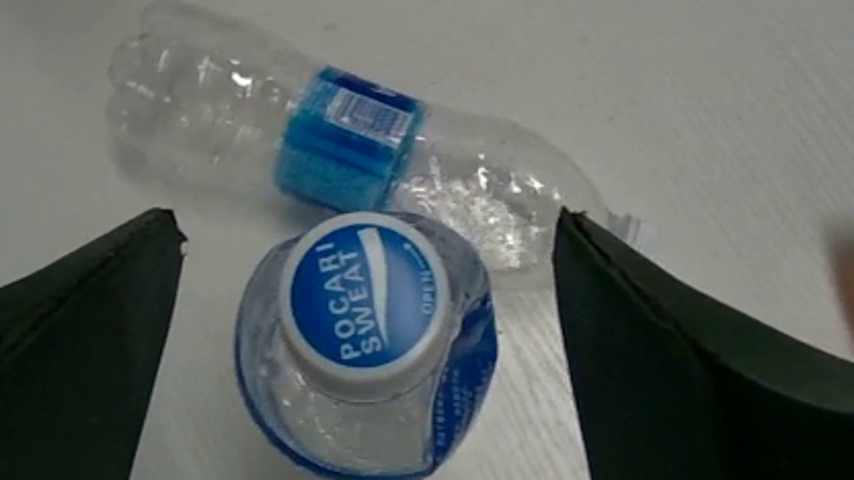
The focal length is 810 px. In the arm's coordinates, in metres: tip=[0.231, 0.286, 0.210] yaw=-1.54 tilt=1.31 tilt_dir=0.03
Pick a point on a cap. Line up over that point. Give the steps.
Cap: at (364, 282)
Going straight down, the gripper lands at: (364, 230)
Error right in the picture ~ 0.000 m
Error up in the picture ~ -0.011 m
Picture right, in the arm's axes = (cos(yaw), sin(yaw)) = (cos(-1.54), sin(-1.54)) = (0.031, -1.000)
Picture up, in the arm's axes = (-sin(yaw), cos(yaw)) = (1.000, 0.031)
Move = error right * picture right + error up * picture up = 0.000 * (0.031, -1.000) + (-0.011) * (1.000, 0.031) = (-0.011, 0.000) m
Goal = tip + move = (0.231, 0.286) + (-0.011, 0.000) = (0.220, 0.286) m
Distance to move = sqrt((-0.011)**2 + 0.000**2) = 0.011 m
Lined up before the move (within 0.02 m)? 0.011 < 0.02, so yes
